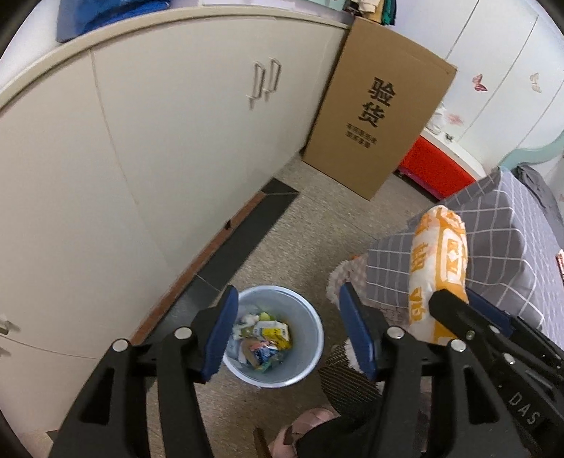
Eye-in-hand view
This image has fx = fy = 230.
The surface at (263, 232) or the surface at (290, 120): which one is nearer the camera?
The surface at (290, 120)
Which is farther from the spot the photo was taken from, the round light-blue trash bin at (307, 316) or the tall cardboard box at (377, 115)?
The tall cardboard box
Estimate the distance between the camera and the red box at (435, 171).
Roughly 1.127 meters
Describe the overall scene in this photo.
A black gripper holds a crumpled orange-and-white item above a round bin with some litter inside. White cabinets line the left side, and a brown cardboard box stands on the floor farther back. Grey quilted bedding is on the right.
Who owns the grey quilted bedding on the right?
The photo doesn't show who owns it, so I can't tell.
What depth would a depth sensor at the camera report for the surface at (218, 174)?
Roughly 0.582 meters
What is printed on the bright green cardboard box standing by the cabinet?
The box is brown, with dark characters.
